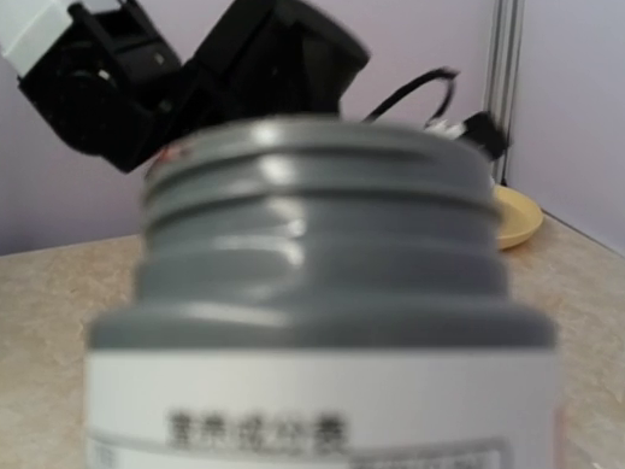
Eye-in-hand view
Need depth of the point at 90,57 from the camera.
Estimated at 28.6 centimeters.

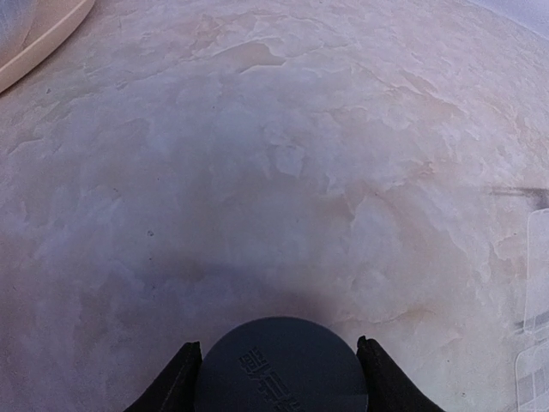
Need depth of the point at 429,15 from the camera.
Estimated at 22.5 centimeters.

